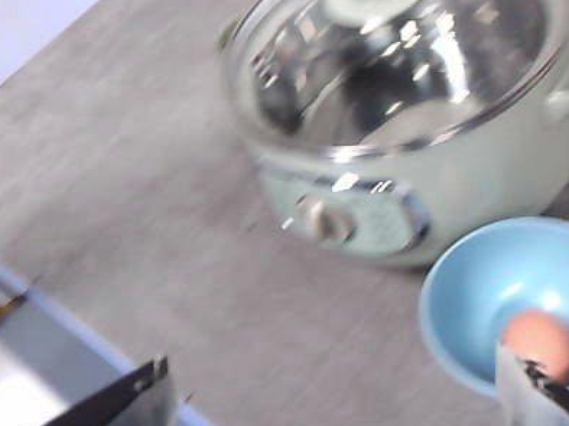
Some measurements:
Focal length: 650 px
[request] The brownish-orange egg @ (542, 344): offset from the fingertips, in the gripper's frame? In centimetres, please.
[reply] right 11.7 cm, down 11.7 cm, forward 21.6 cm
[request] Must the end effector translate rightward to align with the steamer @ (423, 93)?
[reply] yes
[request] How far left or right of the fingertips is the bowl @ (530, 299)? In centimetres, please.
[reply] right 12.4 cm
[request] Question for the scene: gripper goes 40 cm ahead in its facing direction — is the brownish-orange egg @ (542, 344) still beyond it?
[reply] no
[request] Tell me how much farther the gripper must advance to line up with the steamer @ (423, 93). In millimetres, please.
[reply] approx. 431 mm
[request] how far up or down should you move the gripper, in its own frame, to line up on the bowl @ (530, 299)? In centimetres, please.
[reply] down 11.2 cm
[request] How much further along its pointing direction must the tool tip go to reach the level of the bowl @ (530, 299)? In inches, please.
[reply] approx. 10.5 in
